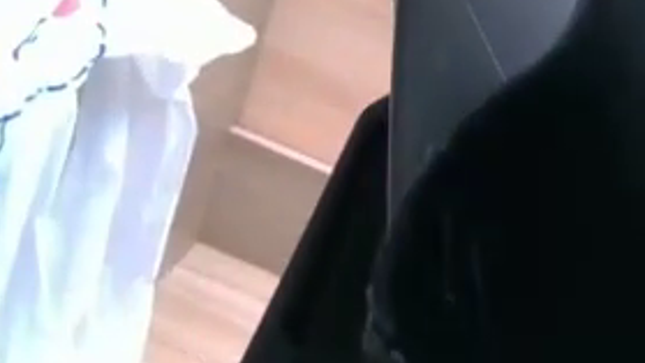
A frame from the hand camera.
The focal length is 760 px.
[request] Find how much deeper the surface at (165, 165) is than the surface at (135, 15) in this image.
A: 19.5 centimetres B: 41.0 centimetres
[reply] A
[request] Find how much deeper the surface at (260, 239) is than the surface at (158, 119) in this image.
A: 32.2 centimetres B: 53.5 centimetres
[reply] A
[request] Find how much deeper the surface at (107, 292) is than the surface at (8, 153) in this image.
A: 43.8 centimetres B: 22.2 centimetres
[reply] B
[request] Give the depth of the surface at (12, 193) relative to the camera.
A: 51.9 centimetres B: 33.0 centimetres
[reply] B
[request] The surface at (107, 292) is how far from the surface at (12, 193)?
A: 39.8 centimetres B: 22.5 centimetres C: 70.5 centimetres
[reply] B
